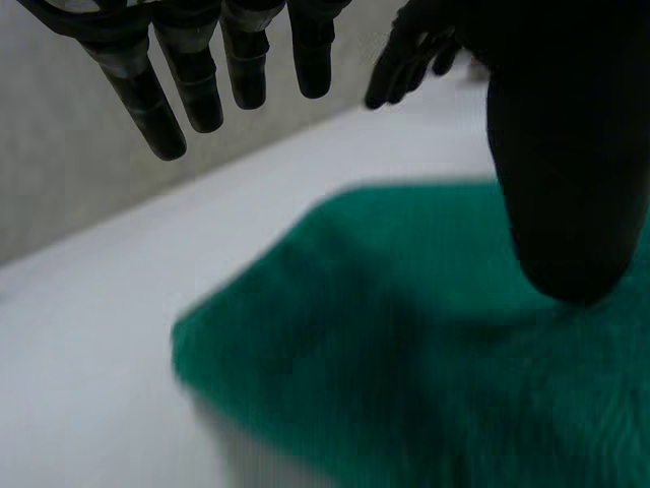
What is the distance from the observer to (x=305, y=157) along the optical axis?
0.567 meters

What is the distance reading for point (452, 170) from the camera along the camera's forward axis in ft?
1.191

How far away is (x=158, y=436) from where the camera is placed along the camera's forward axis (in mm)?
196

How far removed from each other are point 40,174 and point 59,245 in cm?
10.6

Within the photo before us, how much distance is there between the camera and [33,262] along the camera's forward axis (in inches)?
21.39

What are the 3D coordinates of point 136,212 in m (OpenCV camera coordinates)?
(-0.290, -0.053, 0.608)

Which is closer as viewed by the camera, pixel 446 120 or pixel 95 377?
pixel 95 377

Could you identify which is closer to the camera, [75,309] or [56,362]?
[56,362]

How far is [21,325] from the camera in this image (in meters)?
0.355

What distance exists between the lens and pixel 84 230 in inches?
24.34

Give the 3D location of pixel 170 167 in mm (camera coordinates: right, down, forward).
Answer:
(-258, -133, 658)

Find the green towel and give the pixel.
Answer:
(406, 347)

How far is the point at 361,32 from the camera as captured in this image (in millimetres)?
765

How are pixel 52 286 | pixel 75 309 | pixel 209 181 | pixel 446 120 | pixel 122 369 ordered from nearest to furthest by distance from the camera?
pixel 122 369 < pixel 75 309 < pixel 52 286 < pixel 446 120 < pixel 209 181

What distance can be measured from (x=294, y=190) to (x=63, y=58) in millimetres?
397

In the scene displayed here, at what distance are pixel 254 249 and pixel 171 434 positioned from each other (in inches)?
6.99

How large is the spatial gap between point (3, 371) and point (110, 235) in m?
0.272

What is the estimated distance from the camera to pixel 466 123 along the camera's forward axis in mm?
471
